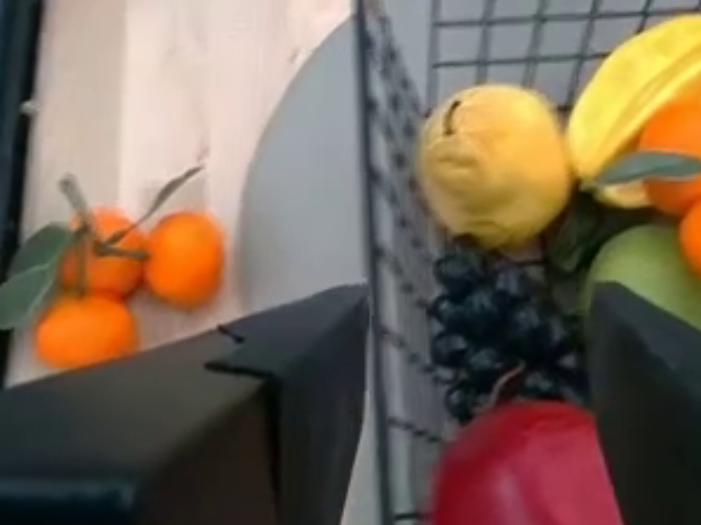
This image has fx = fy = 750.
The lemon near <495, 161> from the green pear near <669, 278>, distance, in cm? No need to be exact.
8cm.

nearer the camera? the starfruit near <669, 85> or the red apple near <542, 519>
The red apple.

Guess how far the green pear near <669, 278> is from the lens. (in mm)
291mm.

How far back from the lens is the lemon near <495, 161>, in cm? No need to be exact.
31cm.

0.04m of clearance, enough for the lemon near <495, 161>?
No.

